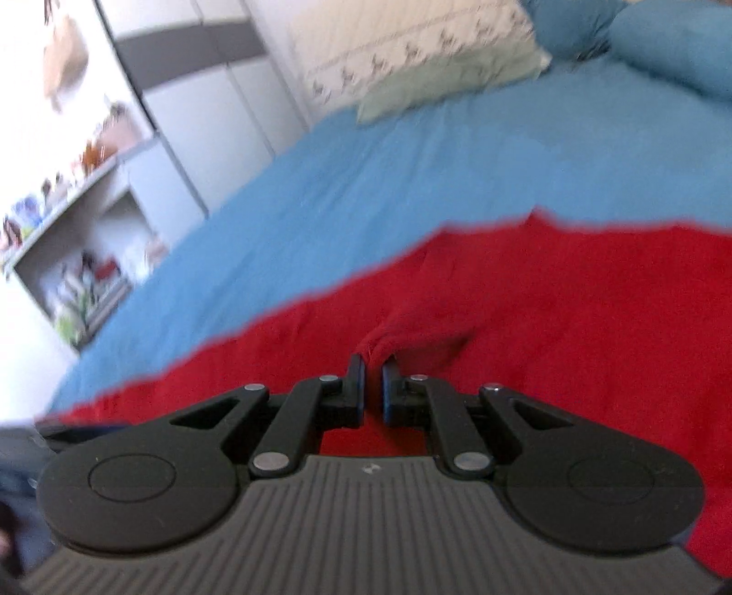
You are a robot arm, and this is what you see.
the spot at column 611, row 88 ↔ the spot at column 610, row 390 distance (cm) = 69.9
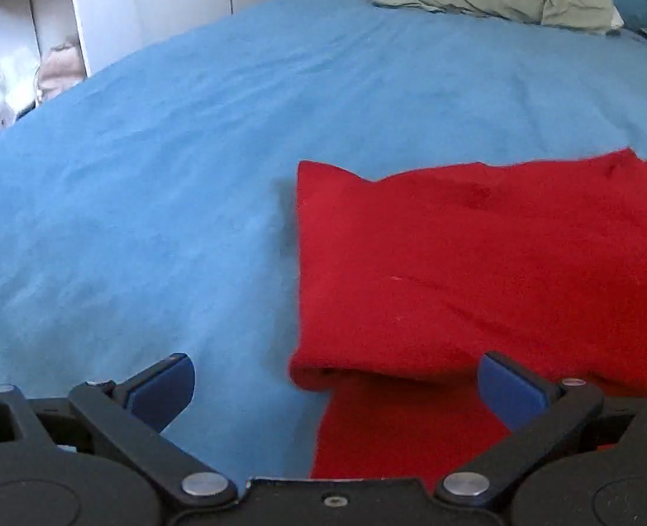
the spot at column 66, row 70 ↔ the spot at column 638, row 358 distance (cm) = 97.9
